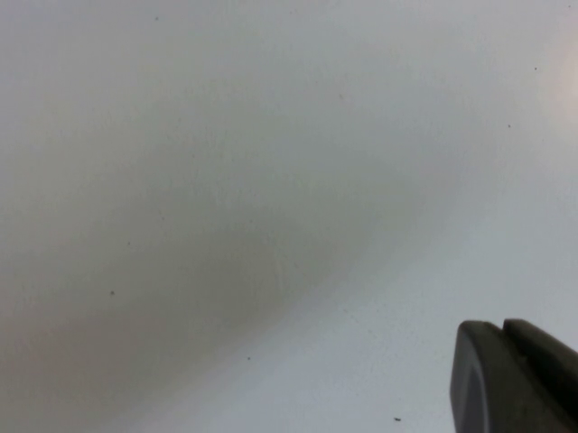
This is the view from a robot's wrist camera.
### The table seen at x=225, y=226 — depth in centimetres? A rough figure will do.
It's about 15 cm away.

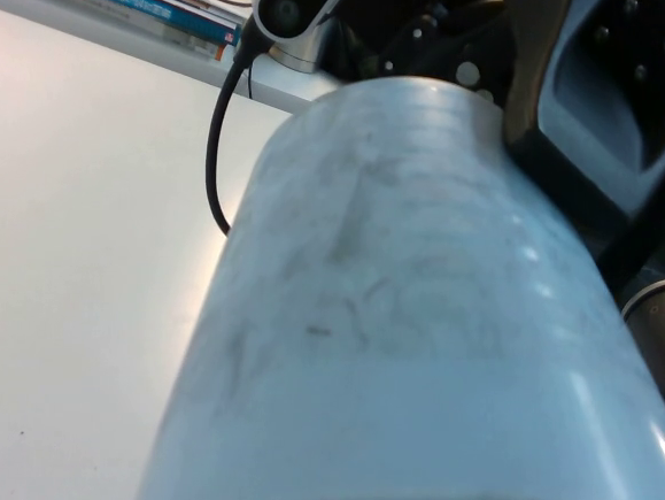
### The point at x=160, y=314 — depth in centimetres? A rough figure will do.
It's about 50 cm away.

